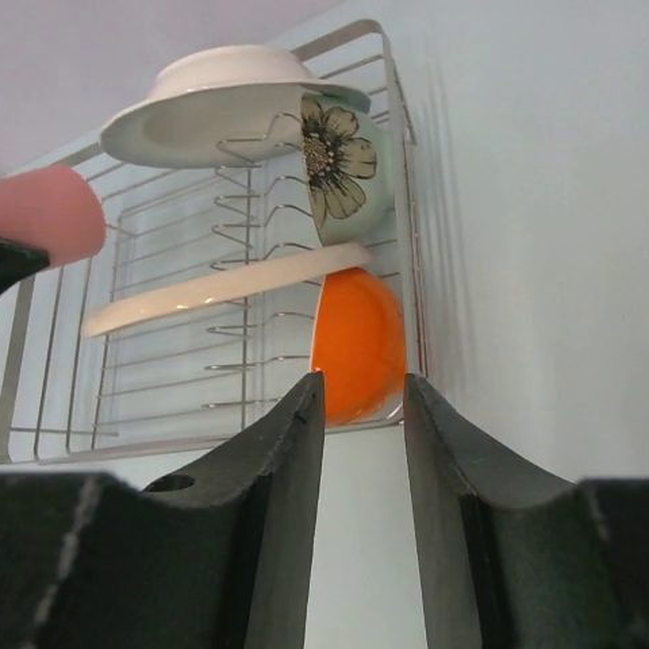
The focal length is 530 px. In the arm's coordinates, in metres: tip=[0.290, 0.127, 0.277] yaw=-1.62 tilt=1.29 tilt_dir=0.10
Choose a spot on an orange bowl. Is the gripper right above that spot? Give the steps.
Orange bowl: at (358, 346)
Where the gripper would land: (541, 467)
Error right in the picture: about -0.073 m
Error up in the picture: about 0.061 m
Picture right, in the arm's axes = (cos(yaw), sin(yaw)) = (cos(-1.62), sin(-1.62)) = (-0.049, -0.999)
Picture up, in the arm's axes = (-sin(yaw), cos(yaw)) = (0.999, -0.049)
Move = error right * picture right + error up * picture up = -0.073 * (-0.049, -0.999) + 0.061 * (0.999, -0.049) = (0.065, 0.070) m
Goal = tip + move = (0.290, 0.127) + (0.065, 0.070) = (0.355, 0.197) m
Length of the move = sqrt(0.065^2 + 0.070^2) = 0.096 m
Lined up (within 0.02 m)? 0.096 >= 0.02, so no
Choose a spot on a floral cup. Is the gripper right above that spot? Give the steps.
Floral cup: at (341, 169)
Where the gripper would land: (541, 467)
Error right in the picture: about -0.081 m
Error up in the picture: about 0.183 m
Picture right, in the arm's axes = (cos(yaw), sin(yaw)) = (cos(-1.62), sin(-1.62)) = (-0.049, -0.999)
Picture up, in the arm's axes = (-sin(yaw), cos(yaw)) = (0.999, -0.049)
Move = error right * picture right + error up * picture up = -0.081 * (-0.049, -0.999) + 0.183 * (0.999, -0.049) = (0.187, 0.072) m
Goal = tip + move = (0.290, 0.127) + (0.187, 0.072) = (0.477, 0.199) m
Length of the move = sqrt(0.187^2 + 0.072^2) = 0.200 m
Lined up (within 0.02 m)? 0.200 >= 0.02, so no
